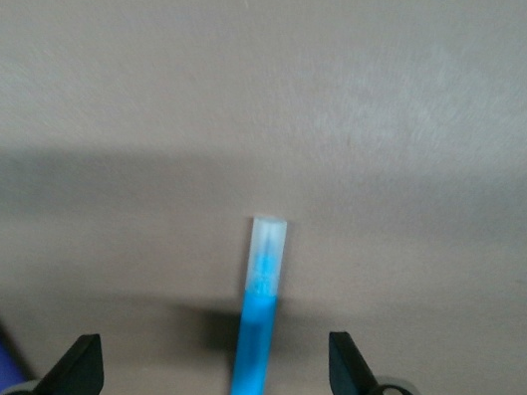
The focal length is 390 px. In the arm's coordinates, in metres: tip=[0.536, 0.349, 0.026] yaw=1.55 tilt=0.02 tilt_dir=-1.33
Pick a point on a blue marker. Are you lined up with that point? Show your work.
Blue marker: pixel (257, 343)
Going straight down, the gripper lands at: (219, 315)
Gap right in the picture ≈ 0.017 m
Gap up in the picture ≈ -0.011 m
Picture right, in the arm's axes = (cos(yaw), sin(yaw)) = (cos(1.55), sin(1.55)) = (0.021, 1.000)
Picture up, in the arm's axes = (-sin(yaw), cos(yaw)) = (-1.000, 0.021)
Move = gap right * picture right + gap up * picture up = 0.017 * (0.021, 1.000) + (-0.011) * (-1.000, 0.021) = (0.011, 0.017) m
Goal = tip + move = (0.536, 0.349) + (0.011, 0.017) = (0.547, 0.366) m
Distance to move = sqrt(0.011^2 + 0.017^2) = 0.02025 m
Lined up (within 0.02 m)? 0.02025 >= 0.02, so no
